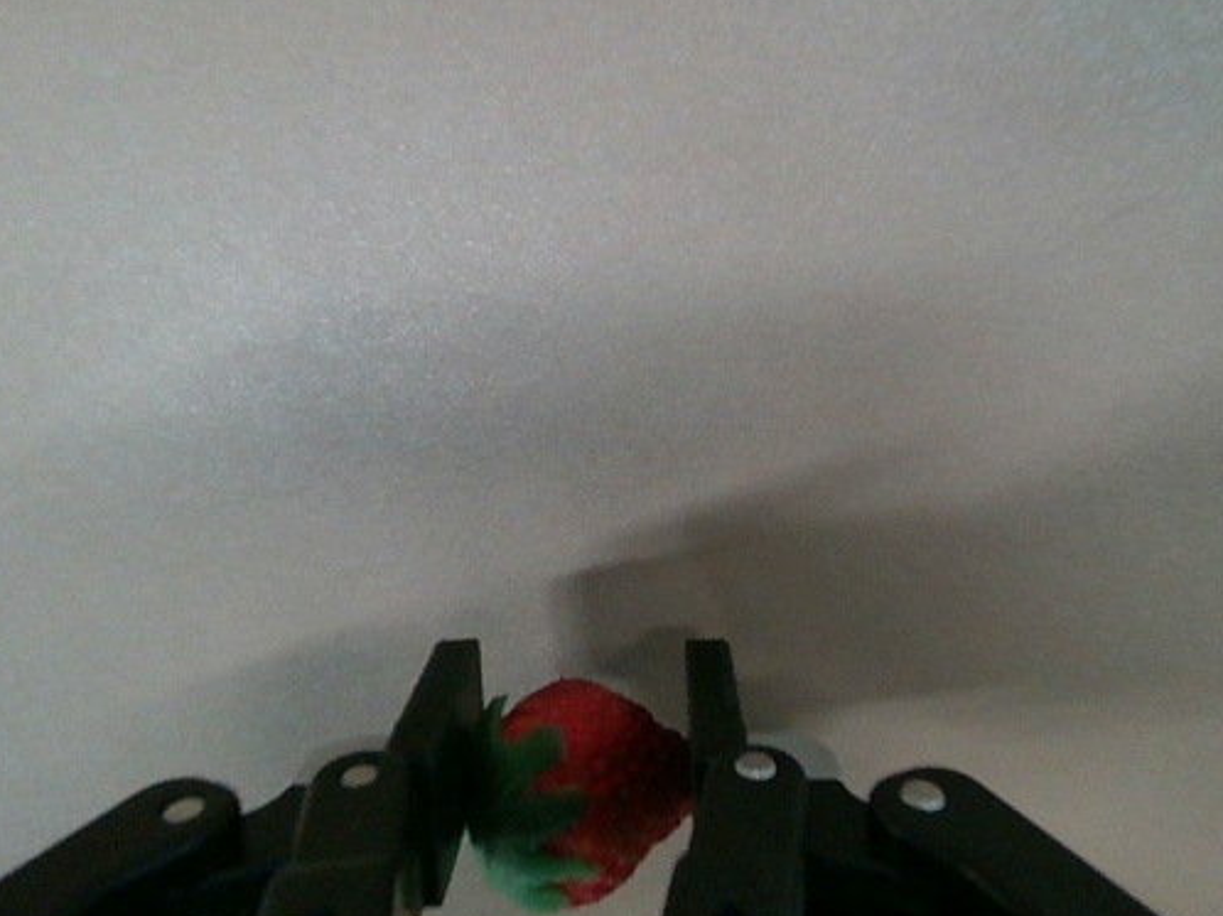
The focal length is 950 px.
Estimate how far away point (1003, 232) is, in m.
0.144
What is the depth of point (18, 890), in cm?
9.6
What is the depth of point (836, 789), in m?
0.119
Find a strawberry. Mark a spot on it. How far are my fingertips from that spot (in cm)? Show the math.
Where the fingertips would meet: at (582, 688), depth ≈ 16.4 cm
Strawberry: at (580, 779), depth ≈ 13.4 cm
Forward = object depth − fingertip depth = 13.4 − 16.4 = -3.0 cm
Right of the fingertips ≈ 0.2 cm
Down from the fingertips ≈ 0.2 cm
Total distance = √(forward² + right² + down²) = √((-3.0)² + 0.2² + 0.2²) = 3.0 cm
